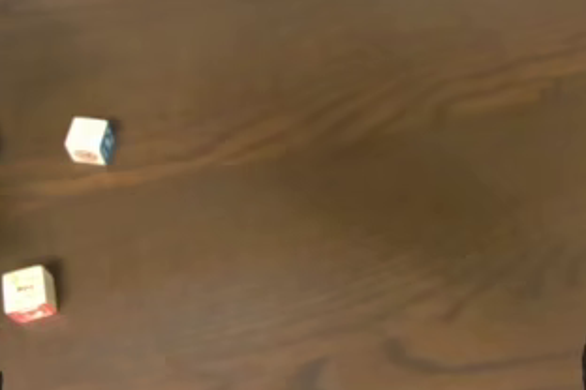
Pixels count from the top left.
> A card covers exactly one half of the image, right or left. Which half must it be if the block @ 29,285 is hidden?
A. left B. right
A.
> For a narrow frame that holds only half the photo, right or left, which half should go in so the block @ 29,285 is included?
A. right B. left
B.
